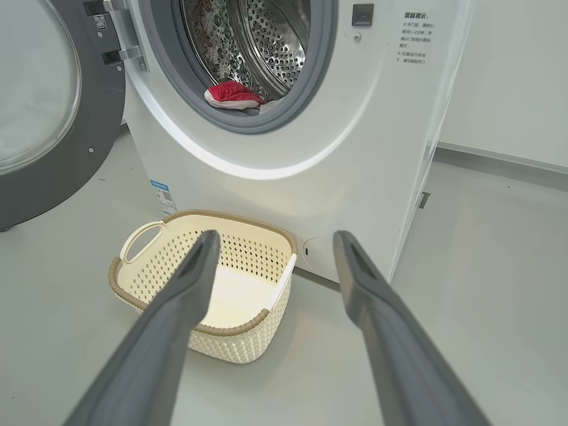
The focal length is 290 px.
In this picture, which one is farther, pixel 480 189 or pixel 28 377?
pixel 480 189

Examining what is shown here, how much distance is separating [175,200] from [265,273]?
27.3 cm

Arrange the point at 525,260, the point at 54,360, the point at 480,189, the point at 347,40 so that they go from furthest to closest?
the point at 480,189
the point at 525,260
the point at 54,360
the point at 347,40

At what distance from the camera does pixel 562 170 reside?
78.9cm

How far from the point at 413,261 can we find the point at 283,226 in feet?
0.99

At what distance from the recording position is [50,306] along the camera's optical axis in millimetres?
553

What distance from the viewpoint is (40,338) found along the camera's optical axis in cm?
49.1

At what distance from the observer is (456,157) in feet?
3.13

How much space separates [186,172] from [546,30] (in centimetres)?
82.6

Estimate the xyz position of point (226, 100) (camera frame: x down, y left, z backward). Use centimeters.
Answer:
(-19.0, 10.0, -50.4)

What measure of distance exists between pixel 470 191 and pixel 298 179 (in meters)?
0.62

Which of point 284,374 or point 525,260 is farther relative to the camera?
point 525,260

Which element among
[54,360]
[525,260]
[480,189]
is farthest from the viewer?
[480,189]

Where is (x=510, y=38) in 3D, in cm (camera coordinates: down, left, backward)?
(-39.1, -50.9, -69.6)

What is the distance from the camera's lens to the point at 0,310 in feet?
1.78

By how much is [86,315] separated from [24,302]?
0.16 metres

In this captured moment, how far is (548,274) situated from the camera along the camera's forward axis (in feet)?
1.96

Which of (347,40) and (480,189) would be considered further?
(480,189)

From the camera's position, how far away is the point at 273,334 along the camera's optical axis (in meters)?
0.45

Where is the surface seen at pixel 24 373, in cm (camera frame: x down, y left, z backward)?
(27.3, 44.3, -43.5)

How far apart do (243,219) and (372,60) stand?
12.57 inches

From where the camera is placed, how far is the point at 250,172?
0.51 metres

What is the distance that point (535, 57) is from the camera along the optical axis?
0.69 meters
